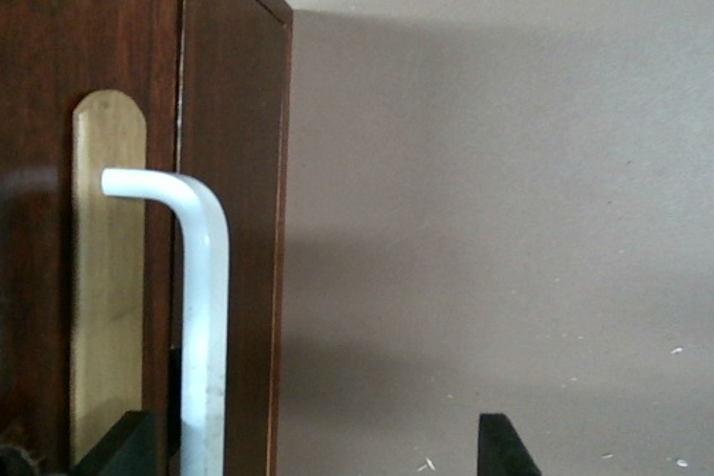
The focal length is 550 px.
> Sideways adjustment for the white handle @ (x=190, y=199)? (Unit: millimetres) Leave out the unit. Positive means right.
-30
